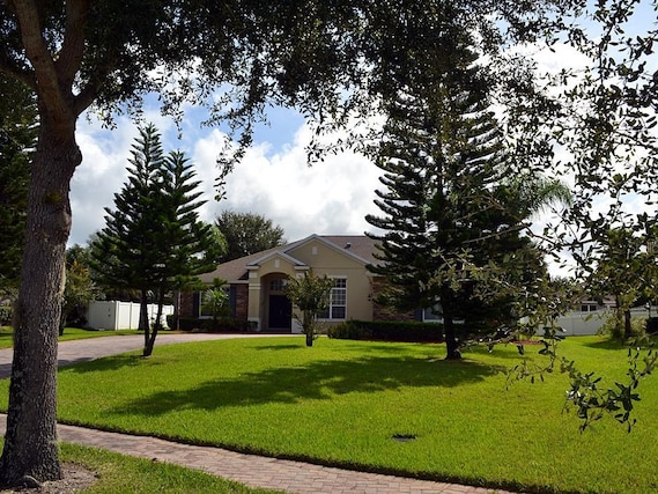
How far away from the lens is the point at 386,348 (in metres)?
20.6

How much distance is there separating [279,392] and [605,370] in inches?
320

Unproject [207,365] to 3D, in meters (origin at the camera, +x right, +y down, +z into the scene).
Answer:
(-2.96, 2.87, 15.45)

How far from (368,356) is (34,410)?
1253 cm

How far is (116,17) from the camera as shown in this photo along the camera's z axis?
19.4 feet

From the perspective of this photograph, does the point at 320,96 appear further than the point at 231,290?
No

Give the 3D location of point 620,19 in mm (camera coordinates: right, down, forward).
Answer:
(1405, -1098, 3081)

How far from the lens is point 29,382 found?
19.1 feet

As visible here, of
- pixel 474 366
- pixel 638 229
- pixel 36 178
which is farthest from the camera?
pixel 474 366

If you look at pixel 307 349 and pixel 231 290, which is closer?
pixel 307 349

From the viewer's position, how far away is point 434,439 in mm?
8303

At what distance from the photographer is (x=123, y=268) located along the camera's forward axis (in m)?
17.7

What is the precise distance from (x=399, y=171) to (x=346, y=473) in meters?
12.6

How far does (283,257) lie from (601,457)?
23010 mm

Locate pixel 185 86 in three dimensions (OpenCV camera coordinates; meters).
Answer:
(-1.74, -1.94, 7.68)

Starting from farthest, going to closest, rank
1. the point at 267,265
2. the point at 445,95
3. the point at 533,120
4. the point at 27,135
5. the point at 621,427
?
the point at 267,265 → the point at 27,135 → the point at 621,427 → the point at 445,95 → the point at 533,120

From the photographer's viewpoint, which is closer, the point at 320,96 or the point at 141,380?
the point at 320,96

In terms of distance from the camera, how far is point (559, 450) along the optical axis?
7.70 metres

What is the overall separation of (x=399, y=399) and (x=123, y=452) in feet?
17.1

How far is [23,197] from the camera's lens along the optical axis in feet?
70.7

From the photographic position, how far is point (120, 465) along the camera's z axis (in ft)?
22.0

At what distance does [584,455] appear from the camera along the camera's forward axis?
24.5ft

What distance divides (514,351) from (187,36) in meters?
16.9
